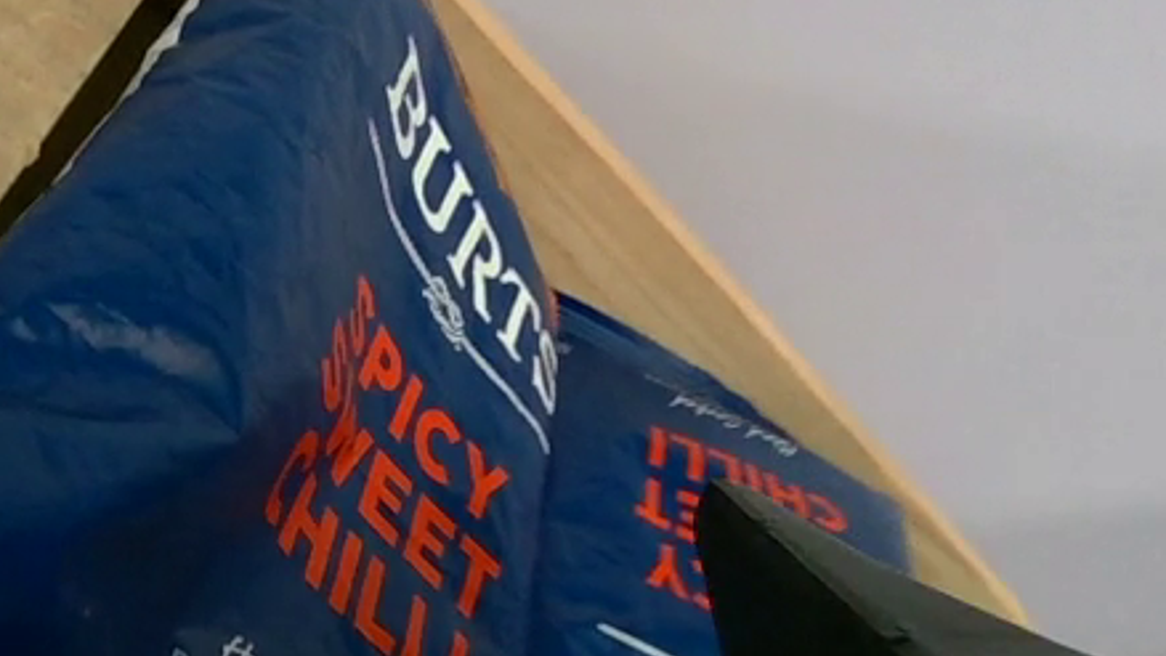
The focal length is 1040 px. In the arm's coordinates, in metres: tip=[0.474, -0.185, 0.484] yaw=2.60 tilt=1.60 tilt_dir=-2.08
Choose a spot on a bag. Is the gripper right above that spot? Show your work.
Bag: at (126, 636)
Where the gripper would land: (424, 523)
Offset right in the picture: about -0.047 m
Offset up in the picture: about -0.040 m
Picture right, in the arm's axes = (cos(yaw), sin(yaw)) = (cos(2.60), sin(2.60)) = (-0.857, 0.516)
Picture up, in the arm's axes = (-sin(yaw), cos(yaw)) = (-0.516, -0.857)
Move = offset right * picture right + offset up * picture up = -0.047 * (-0.857, 0.516) + (-0.040) * (-0.516, -0.857) = (0.061, 0.010) m
Goal = tip + move = (0.474, -0.185) + (0.061, 0.010) = (0.535, -0.175) m
Length of the move = sqrt(0.061^2 + 0.010^2) = 0.062 m
Lined up (within 0.02 m)? 0.062 >= 0.02, so no
